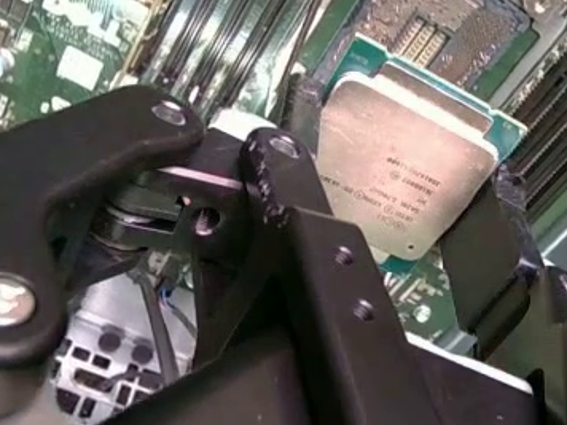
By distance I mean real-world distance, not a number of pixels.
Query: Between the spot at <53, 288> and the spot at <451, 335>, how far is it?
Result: approx. 23.9 centimetres
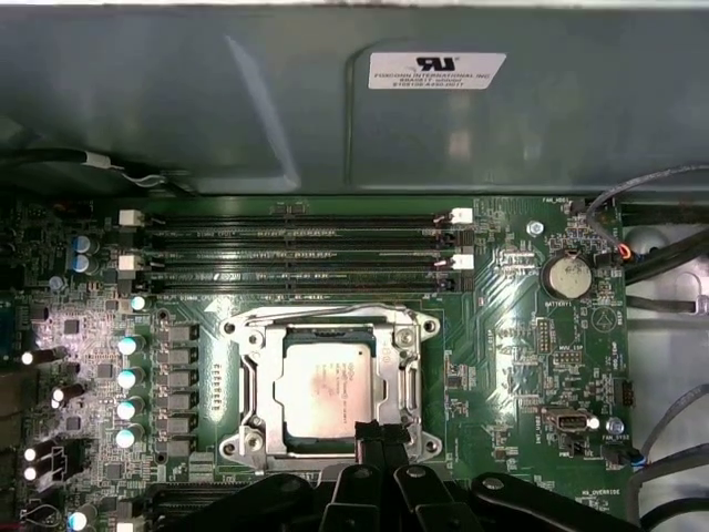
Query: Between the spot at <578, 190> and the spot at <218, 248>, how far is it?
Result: approx. 17.3 centimetres
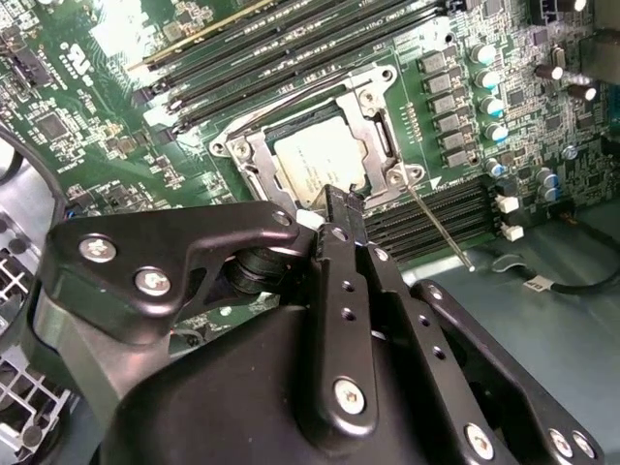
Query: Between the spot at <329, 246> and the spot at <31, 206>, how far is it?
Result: approx. 21.9 centimetres
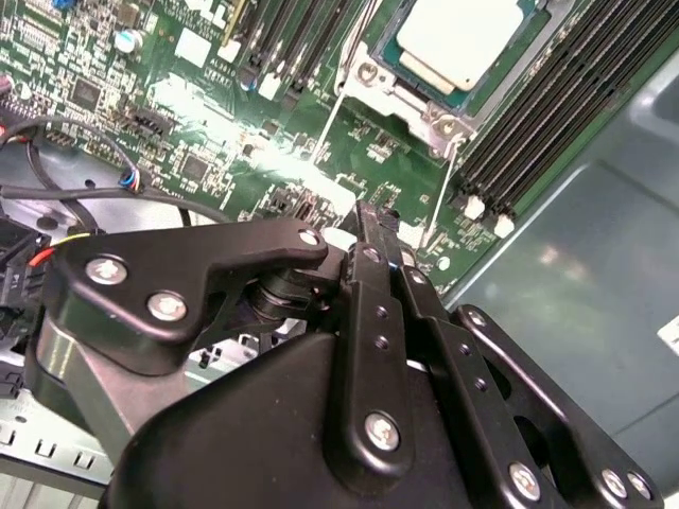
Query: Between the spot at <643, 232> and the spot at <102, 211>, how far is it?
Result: approx. 27.1 centimetres
